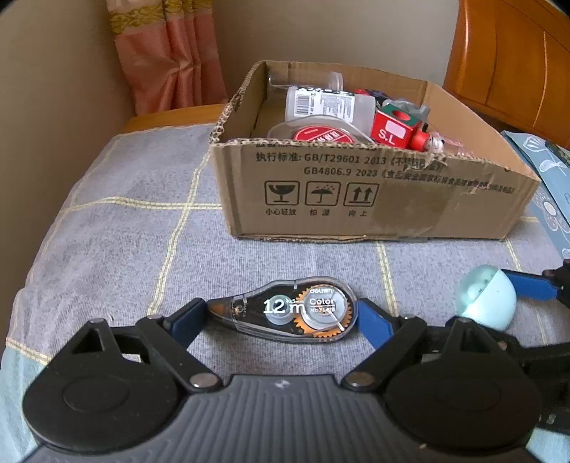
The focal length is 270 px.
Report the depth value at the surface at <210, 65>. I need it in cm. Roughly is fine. 56cm
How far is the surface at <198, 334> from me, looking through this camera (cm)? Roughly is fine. 13cm
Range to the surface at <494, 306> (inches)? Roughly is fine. 5in
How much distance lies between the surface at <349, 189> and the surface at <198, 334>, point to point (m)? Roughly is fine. 0.12m
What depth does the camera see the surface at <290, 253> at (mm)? 182mm
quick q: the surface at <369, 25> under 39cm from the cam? no
